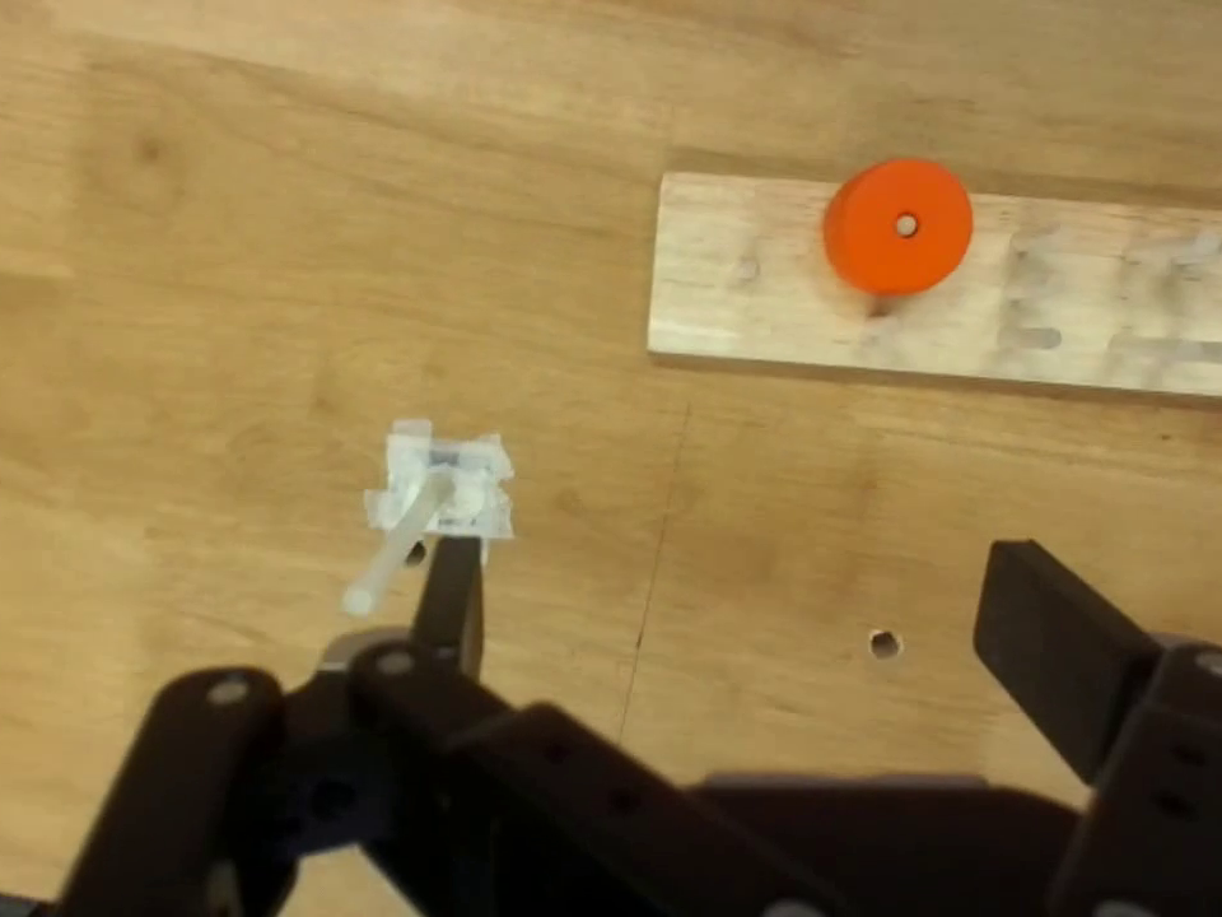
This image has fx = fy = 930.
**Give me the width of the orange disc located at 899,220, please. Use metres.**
0.04 metres

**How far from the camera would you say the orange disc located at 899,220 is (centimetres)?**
25 centimetres

